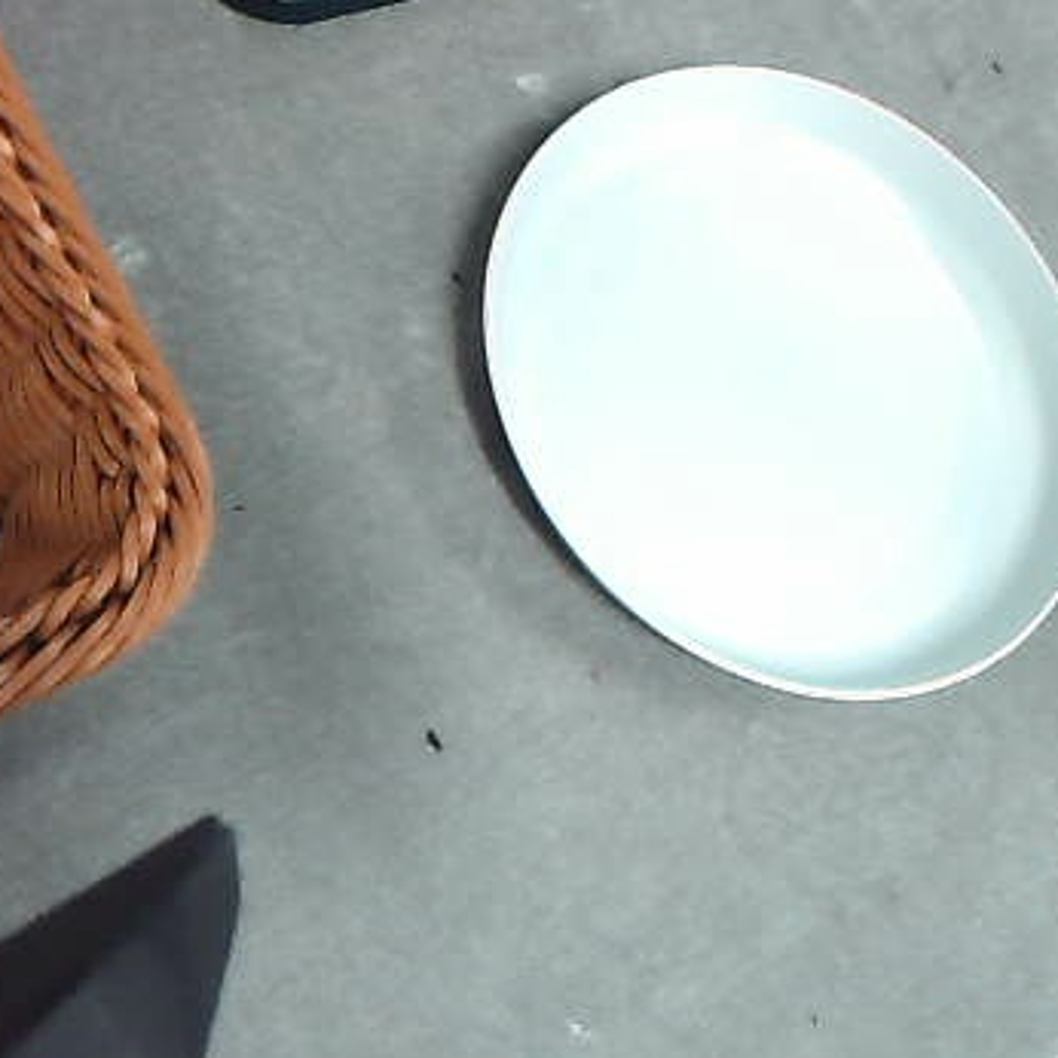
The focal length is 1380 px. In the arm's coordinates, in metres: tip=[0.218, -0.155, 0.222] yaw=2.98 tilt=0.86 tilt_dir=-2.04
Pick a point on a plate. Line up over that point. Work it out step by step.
Plate: pixel (793, 377)
Where the gripper would land: (350, 1050)
Error right in the image: about 0.106 m
Error up in the image: about 0.180 m
Image right, in the arm's axes = (cos(yaw), sin(yaw)) = (cos(2.98), sin(2.98)) = (-0.987, 0.161)
Image up, in the arm's axes = (-sin(yaw), cos(yaw)) = (-0.161, -0.987)
Move = error right * image right + error up * image up = 0.106 * (-0.987, 0.161) + 0.180 * (-0.161, -0.987) = (-0.134, -0.161) m
New position = tip + move = (0.218, -0.155) + (-0.134, -0.161) = (0.084, -0.316) m
Length of the move = sqrt((-0.134)^2 + (-0.161)^2) = 0.209 m
Lined up before moving (within 0.02 m)? 0.209 >= 0.02, so no
